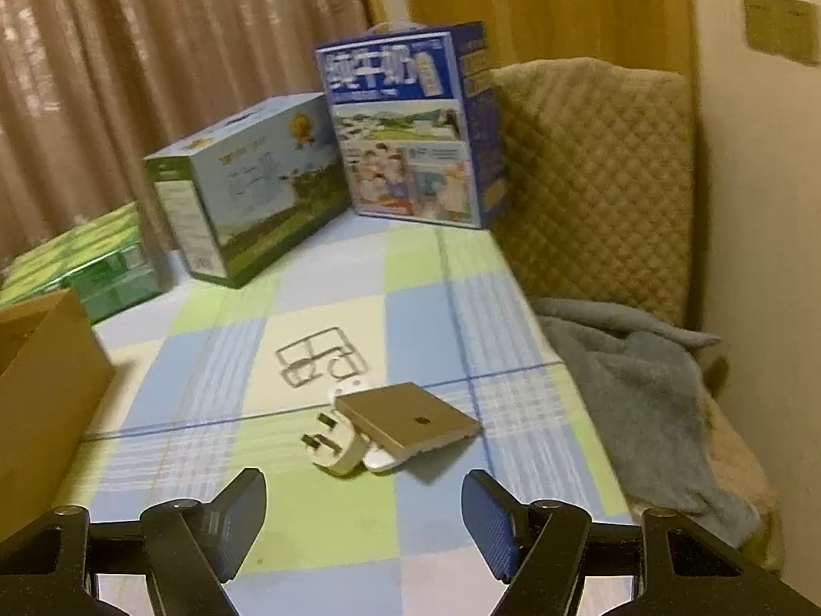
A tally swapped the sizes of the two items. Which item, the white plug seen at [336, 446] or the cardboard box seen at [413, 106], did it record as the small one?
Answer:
the cardboard box
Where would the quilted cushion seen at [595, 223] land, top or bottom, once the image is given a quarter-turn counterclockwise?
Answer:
top
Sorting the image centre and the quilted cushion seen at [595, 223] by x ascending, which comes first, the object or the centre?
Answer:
the centre
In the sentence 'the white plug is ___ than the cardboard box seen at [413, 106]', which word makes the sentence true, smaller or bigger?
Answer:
smaller
